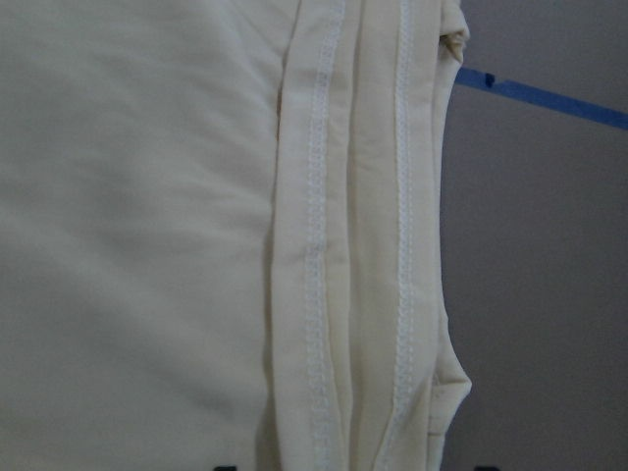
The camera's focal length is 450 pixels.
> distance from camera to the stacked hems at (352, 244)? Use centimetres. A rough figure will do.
18 centimetres
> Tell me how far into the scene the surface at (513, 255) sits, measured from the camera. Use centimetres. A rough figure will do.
20 centimetres
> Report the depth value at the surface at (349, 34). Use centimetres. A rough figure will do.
21 centimetres
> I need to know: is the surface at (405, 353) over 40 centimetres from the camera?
no
